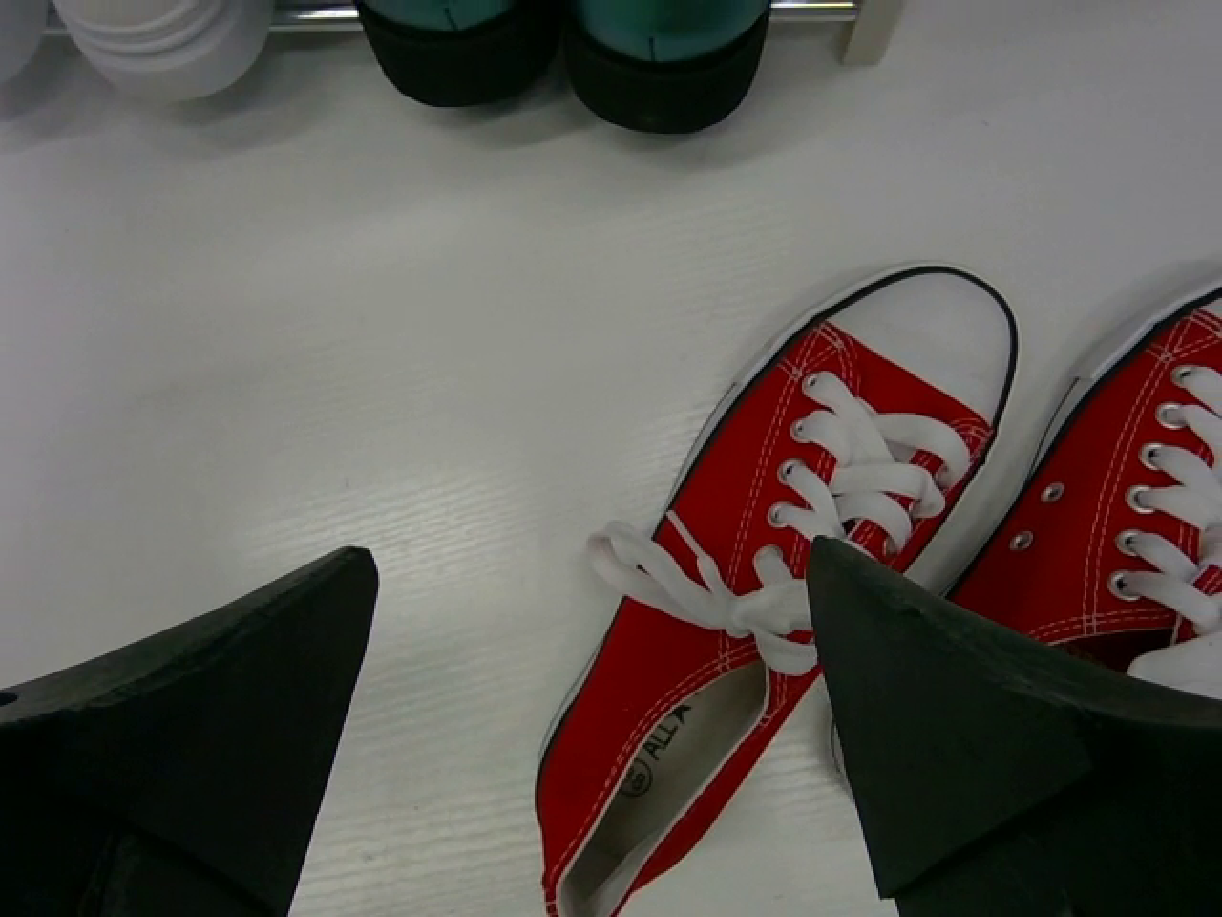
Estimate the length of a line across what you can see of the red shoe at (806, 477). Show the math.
True size ≈ 23.2 cm
Edge pixels: (540, 824), (964, 273)
Size in pixels = √((964 - 540)² + (824 - 273)²) = 695 px
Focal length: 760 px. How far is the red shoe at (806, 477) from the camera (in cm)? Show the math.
Distance from the camera = focal length · true size / size in pixels = 760 · 23.2 / 695 = 25.4 cm
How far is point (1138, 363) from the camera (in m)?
0.258
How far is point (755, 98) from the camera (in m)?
0.314
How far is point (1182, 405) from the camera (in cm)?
24.1
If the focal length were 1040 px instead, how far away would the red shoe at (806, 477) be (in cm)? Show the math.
Distance from the camera = focal length · true size / size in pixels = 1040 · 23.2 / 695 = 34.7 cm
